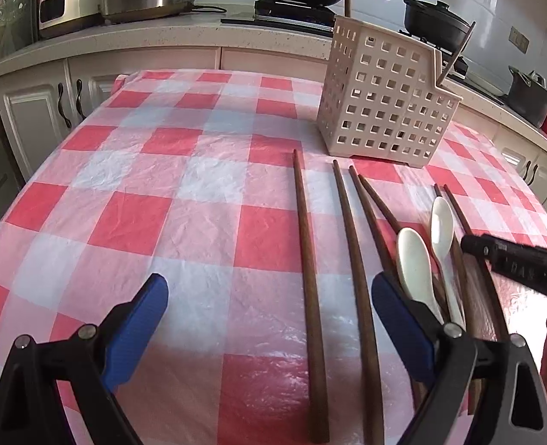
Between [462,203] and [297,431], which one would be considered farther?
[462,203]

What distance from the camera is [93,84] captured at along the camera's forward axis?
446mm

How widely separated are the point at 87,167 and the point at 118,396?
213 millimetres

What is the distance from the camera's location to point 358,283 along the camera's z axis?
172 millimetres

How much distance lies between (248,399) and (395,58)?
0.285 meters

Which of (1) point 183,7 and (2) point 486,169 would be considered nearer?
(2) point 486,169

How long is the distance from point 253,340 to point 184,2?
34.67 inches

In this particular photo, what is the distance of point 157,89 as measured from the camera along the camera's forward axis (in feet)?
1.179

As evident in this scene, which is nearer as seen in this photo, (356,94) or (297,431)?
(297,431)

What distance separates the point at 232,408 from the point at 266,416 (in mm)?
18

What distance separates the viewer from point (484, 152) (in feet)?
1.350

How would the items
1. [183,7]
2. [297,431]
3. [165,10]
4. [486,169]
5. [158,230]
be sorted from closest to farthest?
[297,431]
[158,230]
[486,169]
[165,10]
[183,7]

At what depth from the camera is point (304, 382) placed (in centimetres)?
12.7

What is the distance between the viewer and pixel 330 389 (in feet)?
0.408

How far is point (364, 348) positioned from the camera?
0.143 meters

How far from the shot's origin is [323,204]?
0.737 feet

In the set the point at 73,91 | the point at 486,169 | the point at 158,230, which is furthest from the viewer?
the point at 73,91

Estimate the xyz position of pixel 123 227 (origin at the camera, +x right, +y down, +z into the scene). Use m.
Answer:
(-0.113, 0.005, 0.177)

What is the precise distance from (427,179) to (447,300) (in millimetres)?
172

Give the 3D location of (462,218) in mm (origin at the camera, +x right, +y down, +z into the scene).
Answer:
(210, -1, 240)

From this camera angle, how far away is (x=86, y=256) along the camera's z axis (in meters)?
0.155

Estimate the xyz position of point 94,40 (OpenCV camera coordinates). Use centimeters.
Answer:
(-37.2, -36.8, 35.4)

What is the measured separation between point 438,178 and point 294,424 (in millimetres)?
315
